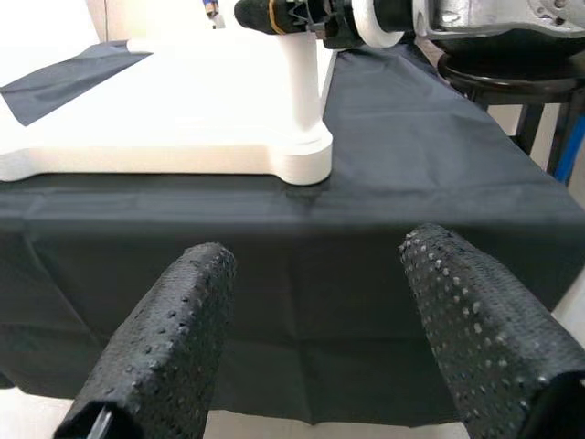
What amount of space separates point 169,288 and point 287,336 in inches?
13.15

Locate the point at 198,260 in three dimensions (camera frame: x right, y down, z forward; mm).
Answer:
(-22, 9, 83)

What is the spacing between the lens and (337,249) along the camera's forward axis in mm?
314

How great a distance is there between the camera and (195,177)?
375mm

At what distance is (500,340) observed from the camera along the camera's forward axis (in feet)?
0.204

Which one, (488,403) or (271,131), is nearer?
(488,403)

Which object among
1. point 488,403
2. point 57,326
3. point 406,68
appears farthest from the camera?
point 406,68

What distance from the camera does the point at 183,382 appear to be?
0.211ft

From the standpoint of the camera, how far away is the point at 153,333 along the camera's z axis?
64mm

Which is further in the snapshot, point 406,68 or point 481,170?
point 406,68

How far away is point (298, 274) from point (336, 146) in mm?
153

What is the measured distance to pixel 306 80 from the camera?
1.007ft

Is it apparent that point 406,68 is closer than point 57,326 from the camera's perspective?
No

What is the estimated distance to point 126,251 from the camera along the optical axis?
0.347 metres

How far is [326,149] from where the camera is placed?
342mm

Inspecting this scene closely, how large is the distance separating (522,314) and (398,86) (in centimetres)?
54.5

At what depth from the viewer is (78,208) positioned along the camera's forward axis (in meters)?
0.353

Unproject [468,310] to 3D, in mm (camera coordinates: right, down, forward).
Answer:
(33, 17, 70)

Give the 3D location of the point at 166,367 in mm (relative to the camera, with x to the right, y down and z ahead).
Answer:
(-21, 24, 60)

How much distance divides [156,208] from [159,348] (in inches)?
11.78

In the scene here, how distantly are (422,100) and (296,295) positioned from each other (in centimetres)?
32.2

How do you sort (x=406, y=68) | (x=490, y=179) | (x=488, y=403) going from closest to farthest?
1. (x=488, y=403)
2. (x=490, y=179)
3. (x=406, y=68)

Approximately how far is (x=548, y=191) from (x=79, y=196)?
17.03 inches
